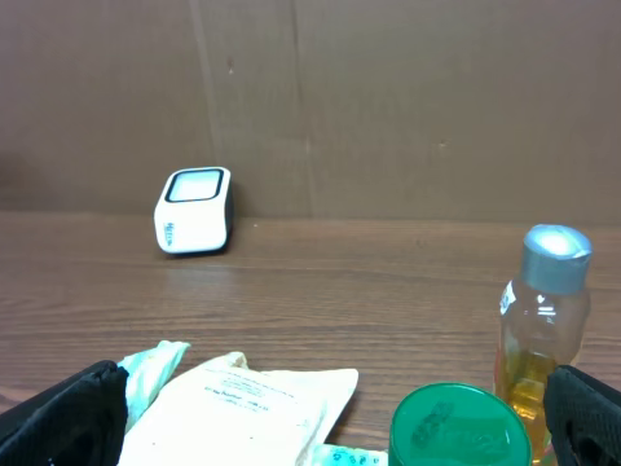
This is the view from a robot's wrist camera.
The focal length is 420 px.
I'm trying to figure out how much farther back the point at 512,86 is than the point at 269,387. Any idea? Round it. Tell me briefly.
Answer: 21 cm, approximately.
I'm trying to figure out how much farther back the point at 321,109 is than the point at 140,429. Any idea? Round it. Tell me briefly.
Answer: 31 cm, approximately.
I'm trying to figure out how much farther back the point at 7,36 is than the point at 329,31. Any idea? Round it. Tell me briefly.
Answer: 13 cm, approximately.
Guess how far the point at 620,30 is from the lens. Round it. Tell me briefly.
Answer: Looks like 46 cm.
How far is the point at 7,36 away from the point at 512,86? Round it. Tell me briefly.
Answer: Just about 74 cm.
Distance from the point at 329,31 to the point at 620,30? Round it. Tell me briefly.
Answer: Just about 35 cm.
